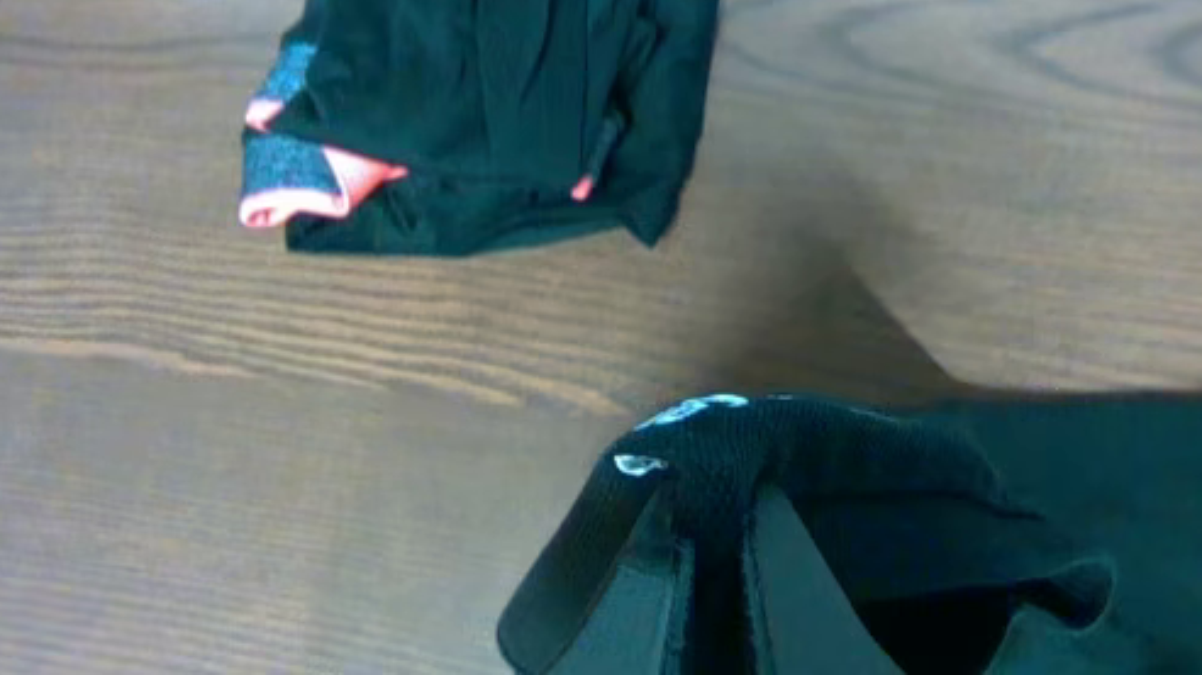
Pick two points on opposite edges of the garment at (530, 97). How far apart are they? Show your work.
Physical size: about 21.7 cm
Edge pixels: (307, 12), (691, 159)
Size in pixels = sqrt((691 - 307)^2 + (159 - 12)^2) = 411 px
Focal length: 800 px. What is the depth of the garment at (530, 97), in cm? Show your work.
Depth = focal length * physical size / size in pixels = 800 * 21.7 / 411 = 42.2 cm
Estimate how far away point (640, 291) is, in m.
0.448
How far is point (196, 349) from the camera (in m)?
0.454
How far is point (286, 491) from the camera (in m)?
0.418
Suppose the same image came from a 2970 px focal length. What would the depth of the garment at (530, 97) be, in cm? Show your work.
Depth = focal length * physical size / size in pixels = 2970 * 21.7 / 411 = 156.8 cm
